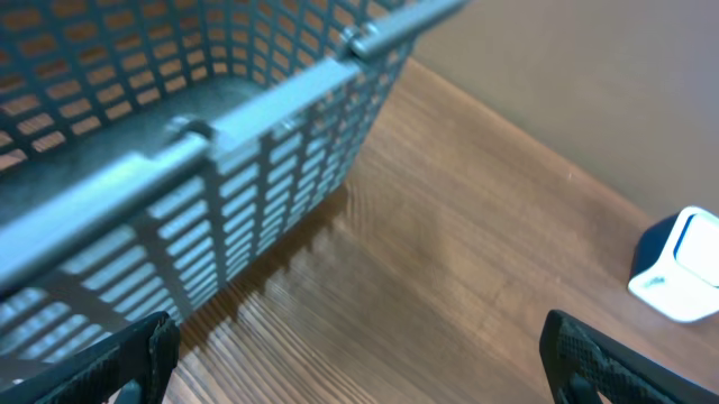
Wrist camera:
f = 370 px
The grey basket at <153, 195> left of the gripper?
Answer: Yes
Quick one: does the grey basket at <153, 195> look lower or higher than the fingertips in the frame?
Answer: Higher
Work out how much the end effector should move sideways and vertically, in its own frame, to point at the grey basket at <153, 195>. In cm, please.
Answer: left by 6.7, up by 2.2
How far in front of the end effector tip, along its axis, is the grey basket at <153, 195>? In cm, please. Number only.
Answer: 3.8
